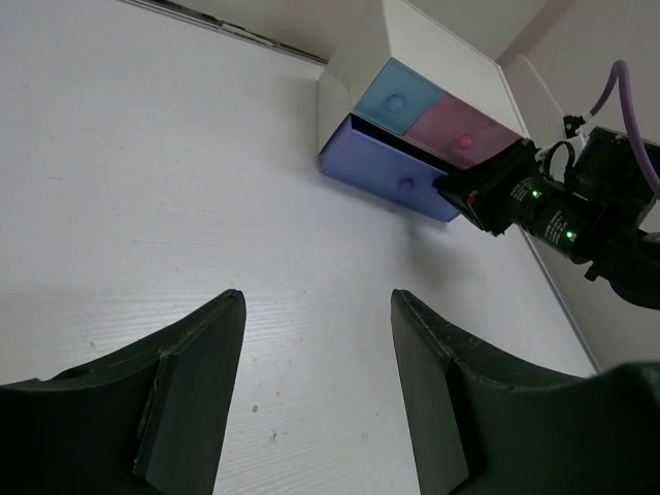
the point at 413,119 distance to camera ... 47 centimetres
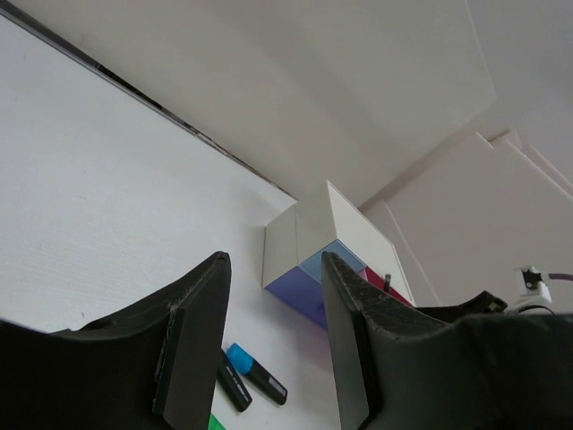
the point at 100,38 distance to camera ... 57 centimetres
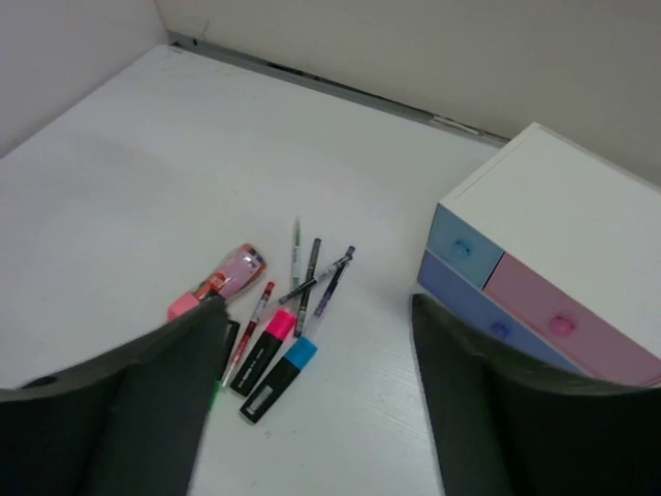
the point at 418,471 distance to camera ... 40 centimetres
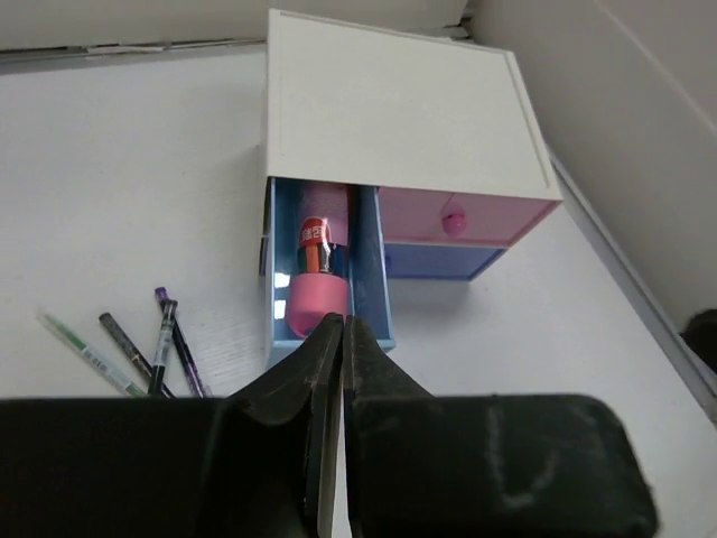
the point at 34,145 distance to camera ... 42 centimetres
